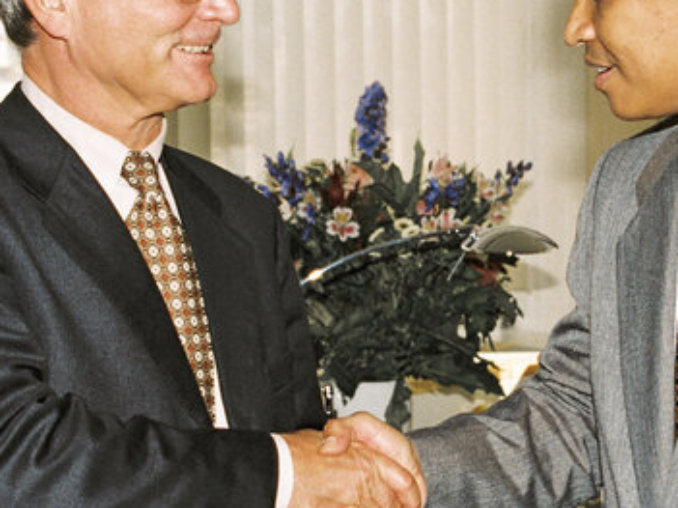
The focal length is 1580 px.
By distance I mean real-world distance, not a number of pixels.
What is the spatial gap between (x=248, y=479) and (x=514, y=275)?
355cm

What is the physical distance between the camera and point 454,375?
124 inches

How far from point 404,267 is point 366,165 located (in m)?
0.28

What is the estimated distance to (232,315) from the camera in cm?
204

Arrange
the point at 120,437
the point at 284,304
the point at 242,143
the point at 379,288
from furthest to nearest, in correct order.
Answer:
the point at 242,143, the point at 379,288, the point at 284,304, the point at 120,437

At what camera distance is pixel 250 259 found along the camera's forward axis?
2.14m

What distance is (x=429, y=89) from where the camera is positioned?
5142 mm

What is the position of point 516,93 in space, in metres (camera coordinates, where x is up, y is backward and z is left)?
(0.54, -5.32, -0.60)

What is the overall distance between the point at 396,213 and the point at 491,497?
1.15 meters

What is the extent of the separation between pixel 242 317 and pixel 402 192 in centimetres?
128

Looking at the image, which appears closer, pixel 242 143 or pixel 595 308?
pixel 595 308

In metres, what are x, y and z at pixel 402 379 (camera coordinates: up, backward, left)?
(-0.25, -3.13, -0.13)

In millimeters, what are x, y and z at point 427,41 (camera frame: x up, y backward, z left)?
(691, -5129, -290)

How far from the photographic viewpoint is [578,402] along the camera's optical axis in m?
2.27

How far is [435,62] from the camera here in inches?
203

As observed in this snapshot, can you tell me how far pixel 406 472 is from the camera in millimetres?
2229

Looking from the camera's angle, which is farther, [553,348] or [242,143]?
[242,143]

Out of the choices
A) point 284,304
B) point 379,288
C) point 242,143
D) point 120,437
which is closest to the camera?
point 120,437

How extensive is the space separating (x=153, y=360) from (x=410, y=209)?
145cm

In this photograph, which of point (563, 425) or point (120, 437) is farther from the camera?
point (563, 425)

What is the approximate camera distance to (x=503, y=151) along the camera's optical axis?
532 centimetres

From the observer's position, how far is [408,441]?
2.27 meters

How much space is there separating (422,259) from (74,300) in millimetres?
1428
